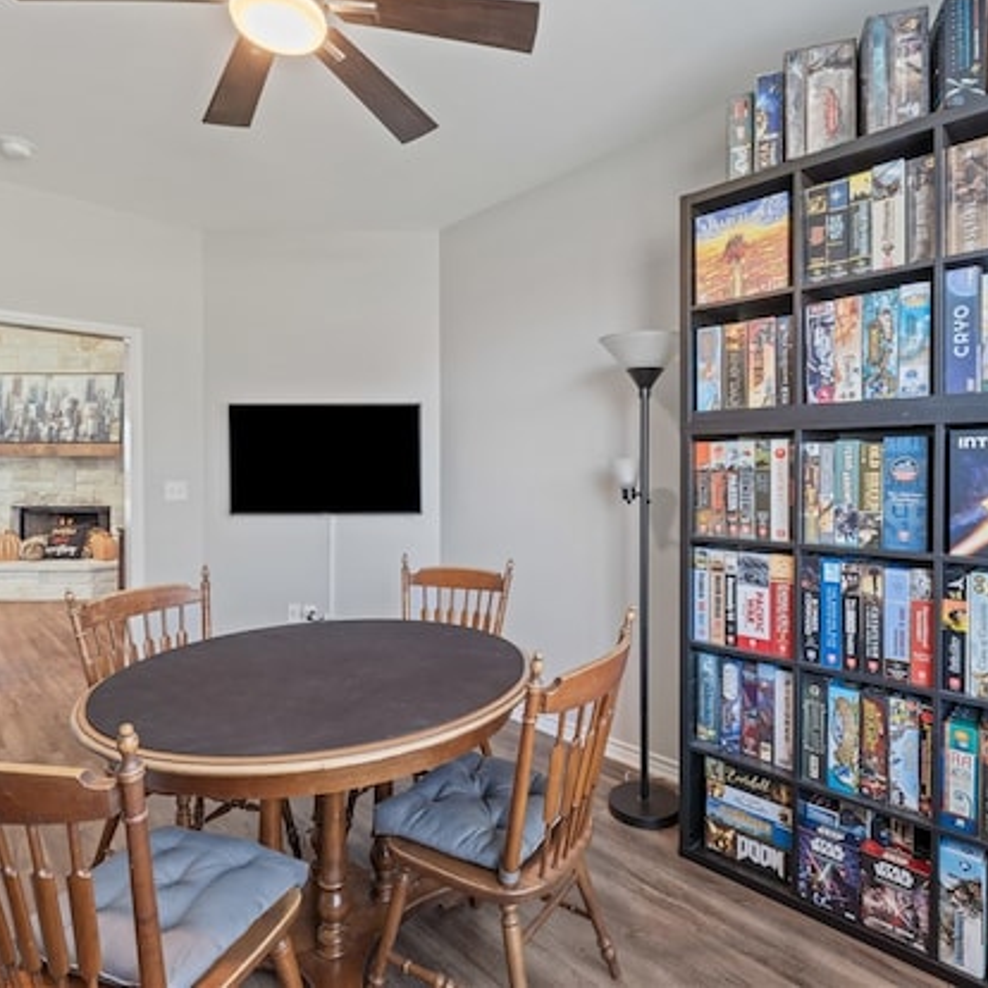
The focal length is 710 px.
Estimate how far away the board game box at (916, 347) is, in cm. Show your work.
Endpoints: (914, 283), (914, 397)
True size ≈ 29.9 cm
Size in the image = 397 - 283 = 114 px
Distance from the camera = focal length * true size / size in the image = 710 * 29.9 / 114 = 186.2 cm
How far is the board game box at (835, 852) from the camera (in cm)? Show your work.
Endpoints: (835, 801), (826, 912)
True size ≈ 31.4 cm
Size in the image = sqrt((835 - 826)^2 + (912 - 801)^2) = 111 px
Distance from the camera = focal length * true size / size in the image = 710 * 31.4 / 111 = 200.8 cm
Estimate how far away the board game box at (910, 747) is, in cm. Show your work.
Endpoints: (911, 697), (908, 811)
True size ≈ 29.8 cm
Size in the image = sqrt((911 - 908)^2 + (811 - 697)^2) = 114 px
Distance from the camera = focal length * true size / size in the image = 710 * 29.8 / 114 = 185.6 cm
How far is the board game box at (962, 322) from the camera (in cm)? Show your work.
Endpoints: (962, 267), (961, 393)
True size ≈ 31.5 cm
Size in the image = sqrt((962 - 961)^2 + (393 - 267)^2) = 126 px
Distance from the camera = focal length * true size / size in the image = 710 * 31.5 / 126 = 177.5 cm
